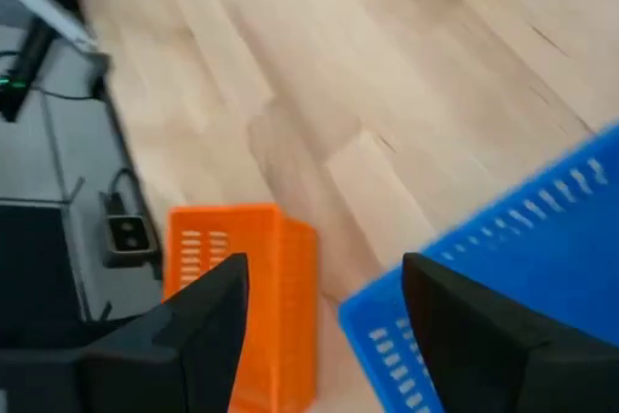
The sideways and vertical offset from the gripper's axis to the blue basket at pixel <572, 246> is 0.127 m to the right and 0.033 m down.
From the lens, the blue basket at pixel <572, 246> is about 0.193 m away.
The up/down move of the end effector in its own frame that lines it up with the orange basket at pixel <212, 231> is 0.085 m down.
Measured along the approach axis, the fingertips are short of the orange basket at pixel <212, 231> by 0.203 m.
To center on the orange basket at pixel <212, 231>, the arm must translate left.
